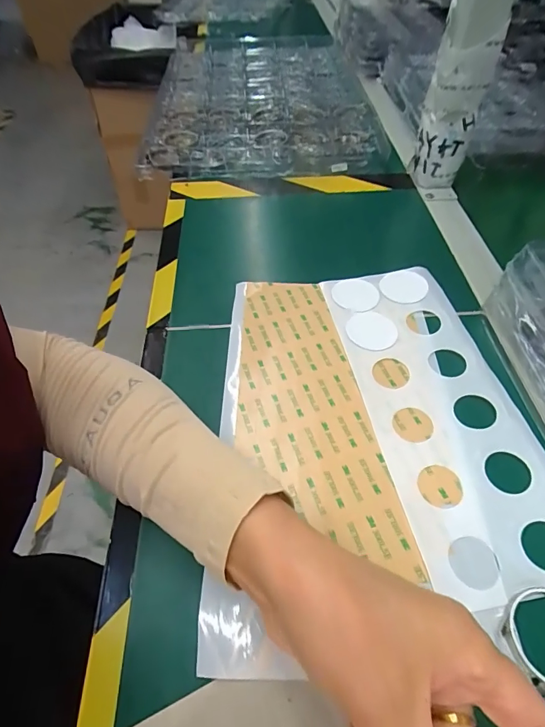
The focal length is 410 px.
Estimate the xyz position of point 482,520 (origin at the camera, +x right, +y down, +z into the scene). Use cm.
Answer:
(13.0, 9.7, 25.3)

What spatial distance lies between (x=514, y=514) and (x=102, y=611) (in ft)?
0.819

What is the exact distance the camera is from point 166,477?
21.2 centimetres

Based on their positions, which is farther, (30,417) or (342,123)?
(342,123)

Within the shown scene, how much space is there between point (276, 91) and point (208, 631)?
28.98 inches

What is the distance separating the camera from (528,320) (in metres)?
0.310

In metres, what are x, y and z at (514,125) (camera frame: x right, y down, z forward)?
(0.319, -0.314, 0.540)

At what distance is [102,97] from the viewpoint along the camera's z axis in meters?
1.468

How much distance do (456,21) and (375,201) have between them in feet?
0.589

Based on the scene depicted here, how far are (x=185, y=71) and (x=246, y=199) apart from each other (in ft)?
1.405

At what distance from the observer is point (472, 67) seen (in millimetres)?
405

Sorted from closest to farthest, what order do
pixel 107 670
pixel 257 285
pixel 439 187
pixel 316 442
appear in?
1. pixel 107 670
2. pixel 316 442
3. pixel 257 285
4. pixel 439 187

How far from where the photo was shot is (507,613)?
0.222 meters

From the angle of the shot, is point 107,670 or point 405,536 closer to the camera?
point 107,670

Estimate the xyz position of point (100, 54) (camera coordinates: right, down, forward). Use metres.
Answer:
(-0.594, -1.065, 1.410)

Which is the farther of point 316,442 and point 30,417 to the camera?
point 316,442

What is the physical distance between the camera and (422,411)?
0.990 ft

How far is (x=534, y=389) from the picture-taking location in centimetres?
29.7

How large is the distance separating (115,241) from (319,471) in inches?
70.04

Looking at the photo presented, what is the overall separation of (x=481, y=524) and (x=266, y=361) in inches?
7.34

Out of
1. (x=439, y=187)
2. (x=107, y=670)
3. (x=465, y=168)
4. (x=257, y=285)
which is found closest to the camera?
(x=107, y=670)

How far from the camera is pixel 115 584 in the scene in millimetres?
233

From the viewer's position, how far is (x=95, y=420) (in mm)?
237
